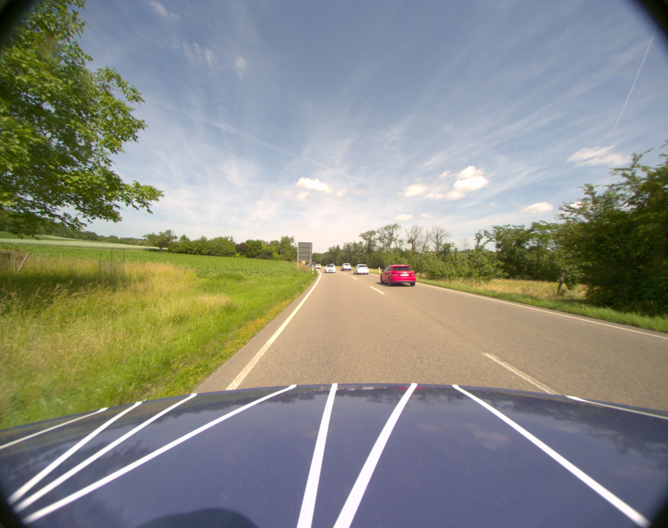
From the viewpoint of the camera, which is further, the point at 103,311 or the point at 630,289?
the point at 630,289

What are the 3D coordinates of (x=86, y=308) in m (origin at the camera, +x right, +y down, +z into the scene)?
(-6.12, 1.03, 5.77)

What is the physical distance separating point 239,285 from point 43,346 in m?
11.6

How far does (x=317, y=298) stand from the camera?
11.5 meters

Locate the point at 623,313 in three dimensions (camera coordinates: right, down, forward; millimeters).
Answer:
(10124, 1640, 8253)

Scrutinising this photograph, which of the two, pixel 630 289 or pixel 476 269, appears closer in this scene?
pixel 630 289

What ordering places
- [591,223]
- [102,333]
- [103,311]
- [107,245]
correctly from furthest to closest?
[107,245] > [591,223] > [103,311] > [102,333]

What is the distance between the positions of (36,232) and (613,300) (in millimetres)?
20247

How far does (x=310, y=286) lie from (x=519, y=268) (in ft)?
223

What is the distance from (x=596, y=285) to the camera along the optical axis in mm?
9012

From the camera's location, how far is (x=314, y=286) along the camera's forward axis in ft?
57.6

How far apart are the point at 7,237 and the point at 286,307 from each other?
9.50 meters

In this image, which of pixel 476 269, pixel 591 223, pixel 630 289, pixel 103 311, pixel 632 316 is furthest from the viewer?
pixel 476 269

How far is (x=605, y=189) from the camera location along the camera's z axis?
808cm

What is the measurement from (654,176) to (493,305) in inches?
214

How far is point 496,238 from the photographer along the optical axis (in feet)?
208

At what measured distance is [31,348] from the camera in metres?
4.18

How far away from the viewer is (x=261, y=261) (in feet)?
237

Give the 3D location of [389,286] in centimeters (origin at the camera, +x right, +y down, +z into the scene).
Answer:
(369, 134, 1606)

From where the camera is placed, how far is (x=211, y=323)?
22.5 ft

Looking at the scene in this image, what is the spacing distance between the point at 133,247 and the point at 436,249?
326ft

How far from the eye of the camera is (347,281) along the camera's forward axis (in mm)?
21427

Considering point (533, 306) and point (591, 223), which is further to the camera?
point (591, 223)
